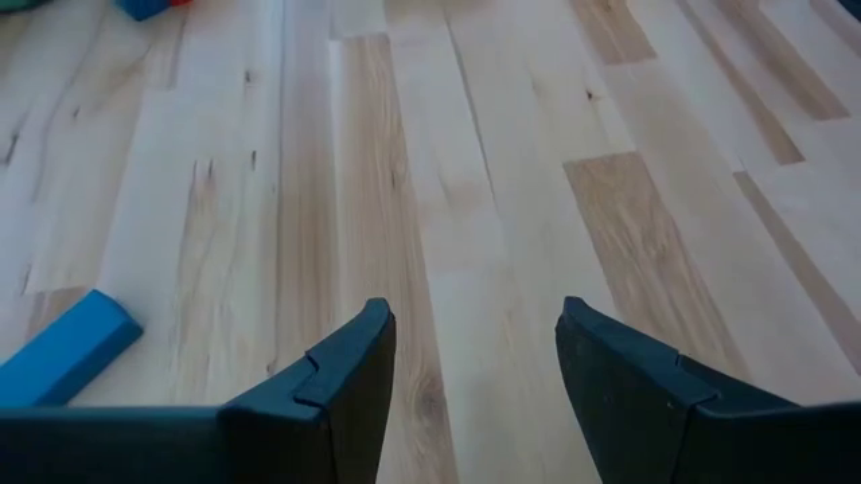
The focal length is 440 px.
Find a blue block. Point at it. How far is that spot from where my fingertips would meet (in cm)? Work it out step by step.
Where the fingertips would meet: pixel (474, 322), depth ≈ 11.0 cm
Blue block: pixel (73, 350), depth ≈ 19.7 cm
Ahead = object depth − fingertip depth = 19.7 − 11.0 = 8.7 cm
Right of the fingertips ≈ -17.6 cm
Down from the fingertips ≈ 2.9 cm
Total distance = √(ahead² + right² + down²) = √(8.7² + (-17.6)² + 2.9²) = 19.8 cm
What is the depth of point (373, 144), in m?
0.267
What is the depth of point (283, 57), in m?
0.314
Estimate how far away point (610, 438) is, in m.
0.080
